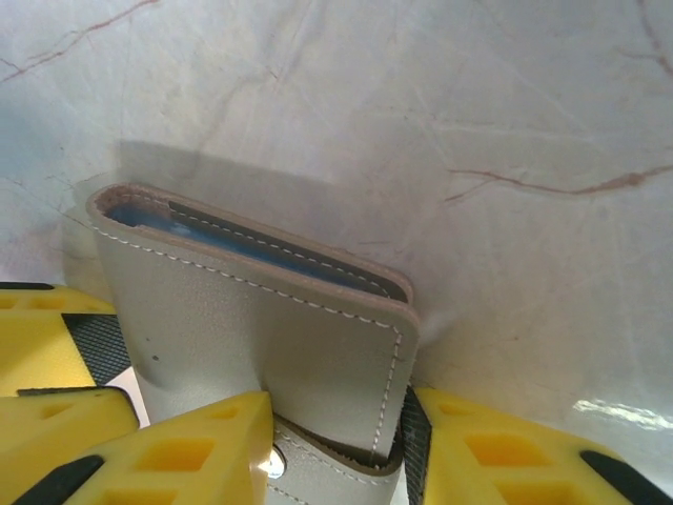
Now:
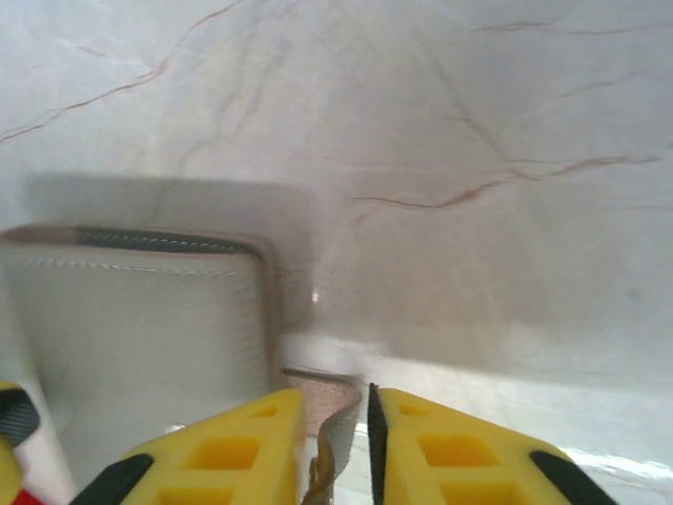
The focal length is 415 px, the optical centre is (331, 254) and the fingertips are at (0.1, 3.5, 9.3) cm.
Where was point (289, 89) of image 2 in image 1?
[367, 5]
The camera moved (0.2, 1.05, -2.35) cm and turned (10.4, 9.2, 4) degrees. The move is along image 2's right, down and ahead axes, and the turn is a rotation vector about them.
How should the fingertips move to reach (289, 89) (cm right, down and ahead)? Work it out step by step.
Match in image 1: (367, 5)
Lens distortion: small
Without the rotation = (367, 5) rotated by (-10.4, -9.2, -4) degrees = (286, 98)
Shift in y = 98 - 89 = 9 px, too small to triangulate
Depth by eye ≈ 8.7 cm
Right of the camera = (x - centre x) * depth / focal length = (289 - 331) * 8.7 / 415 = -0.9 cm
Down from the camera = (y - centre y) * depth / focal length = (89 - 254) * 8.7 / 415 = -3.5 cm
Offset = (right, down, depth) - fingertips = (-0.9, -3.5, 8.7) - (0.1, 3.5, 9.3) = (-1.0, -7.0, -0.6) cm
Between the fingers? no
